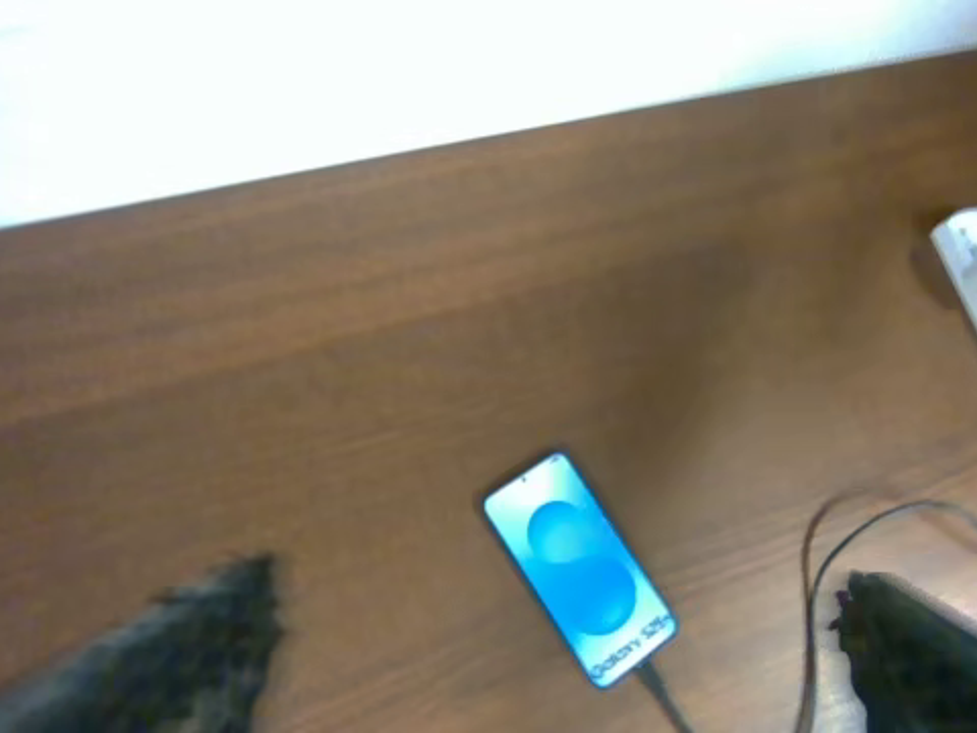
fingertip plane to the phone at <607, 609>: 11.0 inches.
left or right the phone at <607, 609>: Right.
